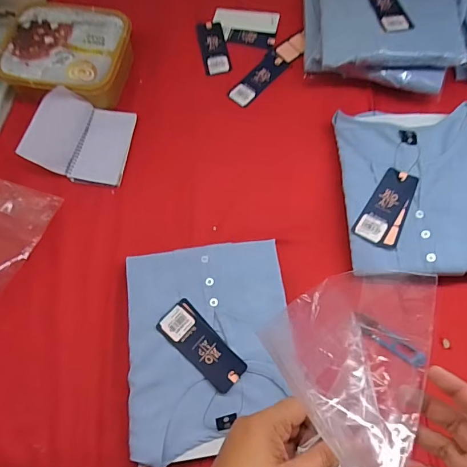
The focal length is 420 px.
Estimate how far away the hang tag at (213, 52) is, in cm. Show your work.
Endpoints: (207, 22), (219, 74)
Actual size: about 9.8 cm
Size in pixels = sqrt((219 - 207)^2 + (74 - 22)^2) = 53 px
Depth = focal length * actual size / size in pixels = 420 * 9.8 / 53 = 77.7 cm
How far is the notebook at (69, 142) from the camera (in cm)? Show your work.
Endpoints: (31, 120), (128, 156)
Actual size: about 16.3 cm
Size in pixels = sqrt((128 - 31)^2 + (156 - 120)^2) = 103 px
Depth = focal length * actual size / size in pixels = 420 * 16.3 / 103 = 66.5 cm
